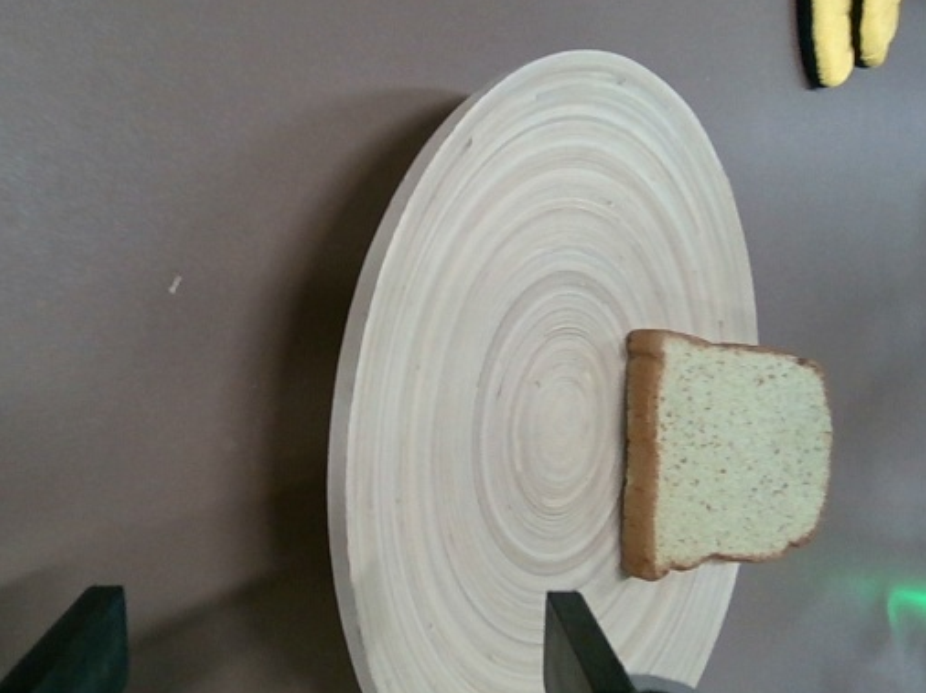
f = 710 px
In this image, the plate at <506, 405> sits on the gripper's right.
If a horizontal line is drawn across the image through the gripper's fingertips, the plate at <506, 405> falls above it.
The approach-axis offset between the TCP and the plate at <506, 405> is 12 cm.
